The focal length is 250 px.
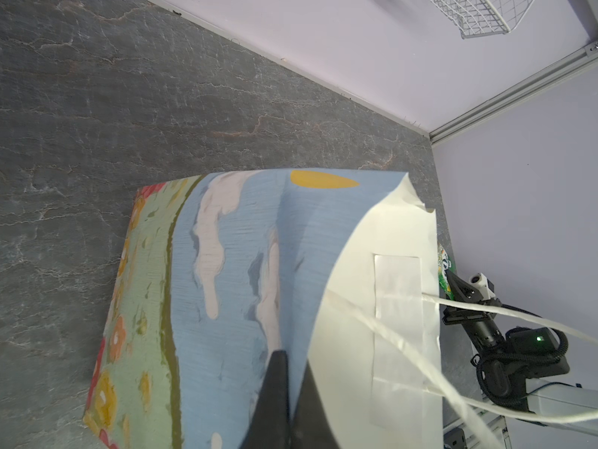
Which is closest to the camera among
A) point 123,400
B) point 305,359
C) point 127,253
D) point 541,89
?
point 305,359

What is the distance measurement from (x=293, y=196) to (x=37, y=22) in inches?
17.13

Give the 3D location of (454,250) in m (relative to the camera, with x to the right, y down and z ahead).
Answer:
(0.457, 0.072, 0.784)

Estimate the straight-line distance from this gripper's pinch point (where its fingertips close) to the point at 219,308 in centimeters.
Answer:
3.7

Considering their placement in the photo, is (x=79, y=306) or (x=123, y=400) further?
(x=79, y=306)

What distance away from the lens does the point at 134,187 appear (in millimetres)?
312

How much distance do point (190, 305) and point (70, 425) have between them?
253 millimetres

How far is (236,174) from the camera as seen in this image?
0.13m

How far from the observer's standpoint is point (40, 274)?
0.24 meters

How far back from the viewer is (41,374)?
0.759 ft

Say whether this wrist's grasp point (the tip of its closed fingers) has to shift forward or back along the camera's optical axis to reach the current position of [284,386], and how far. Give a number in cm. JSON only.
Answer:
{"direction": "back", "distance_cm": 2.0}

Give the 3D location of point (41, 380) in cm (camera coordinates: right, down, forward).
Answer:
(-25.3, 14.3, 23.0)

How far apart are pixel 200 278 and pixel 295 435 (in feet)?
0.27

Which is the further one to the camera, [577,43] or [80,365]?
[577,43]

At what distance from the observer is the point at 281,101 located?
496 mm

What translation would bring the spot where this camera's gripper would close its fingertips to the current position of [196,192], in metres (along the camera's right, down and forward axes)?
(-0.057, -0.068, 0.055)

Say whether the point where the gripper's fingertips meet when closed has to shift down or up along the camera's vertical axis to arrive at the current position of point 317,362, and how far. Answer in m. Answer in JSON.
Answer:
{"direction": "down", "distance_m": 0.027}

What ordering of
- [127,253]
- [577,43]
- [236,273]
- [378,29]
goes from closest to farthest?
[236,273] → [127,253] → [378,29] → [577,43]

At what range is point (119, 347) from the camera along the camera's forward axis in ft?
0.59

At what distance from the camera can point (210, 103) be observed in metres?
0.40

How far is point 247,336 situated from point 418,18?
0.63 meters

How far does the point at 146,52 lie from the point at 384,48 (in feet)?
1.53

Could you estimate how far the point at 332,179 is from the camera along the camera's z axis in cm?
11.3

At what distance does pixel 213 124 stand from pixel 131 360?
0.34 m

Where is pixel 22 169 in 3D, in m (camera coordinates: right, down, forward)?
(-0.301, -0.056, 0.253)

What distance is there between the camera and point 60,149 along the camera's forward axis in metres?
0.28

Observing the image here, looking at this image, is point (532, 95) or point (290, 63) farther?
point (532, 95)
